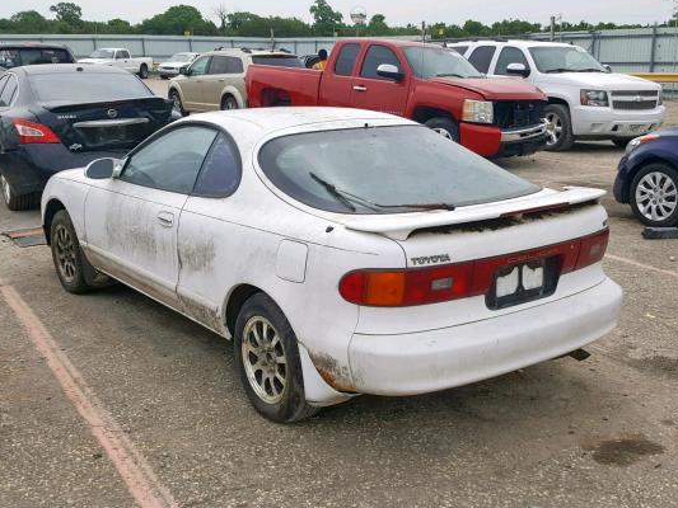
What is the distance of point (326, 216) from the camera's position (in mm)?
3483

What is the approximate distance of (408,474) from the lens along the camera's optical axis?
3.36 meters

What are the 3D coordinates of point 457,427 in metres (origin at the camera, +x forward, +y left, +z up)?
(3.77, -0.57, -0.83)

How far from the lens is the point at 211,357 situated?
4.68m

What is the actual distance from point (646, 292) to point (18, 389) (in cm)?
434

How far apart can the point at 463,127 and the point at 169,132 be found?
20.9 feet

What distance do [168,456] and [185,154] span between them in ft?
6.18

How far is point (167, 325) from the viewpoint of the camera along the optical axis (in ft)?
17.2

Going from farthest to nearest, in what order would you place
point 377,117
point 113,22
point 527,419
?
point 113,22 → point 377,117 → point 527,419

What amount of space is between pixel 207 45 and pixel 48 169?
44.7m

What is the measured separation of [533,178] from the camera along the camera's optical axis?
1086 centimetres

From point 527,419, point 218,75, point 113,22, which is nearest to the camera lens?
point 527,419

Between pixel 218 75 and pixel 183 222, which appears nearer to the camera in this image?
pixel 183 222

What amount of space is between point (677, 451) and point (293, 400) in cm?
175

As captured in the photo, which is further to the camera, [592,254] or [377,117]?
[377,117]

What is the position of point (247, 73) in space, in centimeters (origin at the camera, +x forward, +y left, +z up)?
(1360, 158, 314)

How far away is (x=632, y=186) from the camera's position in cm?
814

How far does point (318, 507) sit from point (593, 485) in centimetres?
114

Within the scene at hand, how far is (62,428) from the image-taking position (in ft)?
12.5

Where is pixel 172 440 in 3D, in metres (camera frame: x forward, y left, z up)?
(3.69, 0.78, -0.87)

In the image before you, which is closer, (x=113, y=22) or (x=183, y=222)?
(x=183, y=222)

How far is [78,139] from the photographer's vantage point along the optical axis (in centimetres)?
824

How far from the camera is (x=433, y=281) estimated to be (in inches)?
127
